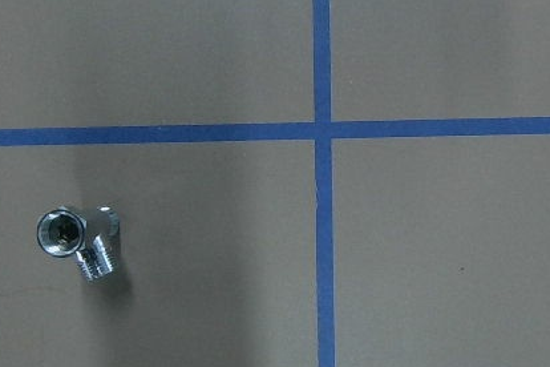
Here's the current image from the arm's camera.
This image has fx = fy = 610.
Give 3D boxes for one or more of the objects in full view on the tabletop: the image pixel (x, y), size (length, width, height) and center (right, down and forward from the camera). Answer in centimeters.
silver metal pipe fitting: [92, 237]; [4.0, 2.4, 5.8]; [-10.0, 3.1, 34.7] cm

